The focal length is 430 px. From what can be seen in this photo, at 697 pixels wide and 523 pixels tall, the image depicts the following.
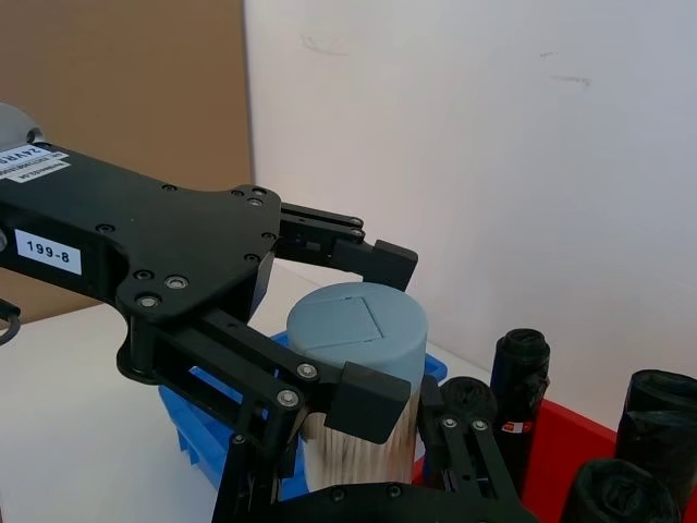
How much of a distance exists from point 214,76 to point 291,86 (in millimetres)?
149

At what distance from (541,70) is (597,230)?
0.549 feet

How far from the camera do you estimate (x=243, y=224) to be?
0.147 metres

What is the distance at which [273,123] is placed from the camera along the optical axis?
0.772 metres

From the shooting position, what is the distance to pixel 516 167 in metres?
0.463

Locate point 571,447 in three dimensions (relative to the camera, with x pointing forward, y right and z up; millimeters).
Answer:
(377, 199, -164)

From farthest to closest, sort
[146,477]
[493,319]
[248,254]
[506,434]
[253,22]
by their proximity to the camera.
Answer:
[253,22] > [493,319] > [146,477] > [506,434] > [248,254]

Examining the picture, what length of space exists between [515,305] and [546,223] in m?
0.106

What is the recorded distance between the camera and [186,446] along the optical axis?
415 millimetres

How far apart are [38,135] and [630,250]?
45.3 cm

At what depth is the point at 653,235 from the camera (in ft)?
1.256

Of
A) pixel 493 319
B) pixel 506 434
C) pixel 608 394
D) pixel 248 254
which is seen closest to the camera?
pixel 248 254

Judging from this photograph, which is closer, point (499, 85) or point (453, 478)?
point (453, 478)

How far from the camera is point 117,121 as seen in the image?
0.669m

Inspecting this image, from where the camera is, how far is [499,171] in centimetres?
47.9

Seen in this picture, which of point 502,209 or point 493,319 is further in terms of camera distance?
point 493,319

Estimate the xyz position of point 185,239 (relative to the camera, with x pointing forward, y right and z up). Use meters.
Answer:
(0.130, -0.049, 0.007)

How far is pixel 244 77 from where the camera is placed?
2.579 feet

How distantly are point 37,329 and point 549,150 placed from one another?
28.49 inches

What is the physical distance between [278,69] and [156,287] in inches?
27.68

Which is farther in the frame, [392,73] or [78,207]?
[392,73]

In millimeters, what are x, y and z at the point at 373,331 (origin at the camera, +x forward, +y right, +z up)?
(136, 8, -22)

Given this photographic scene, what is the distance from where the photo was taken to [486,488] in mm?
125
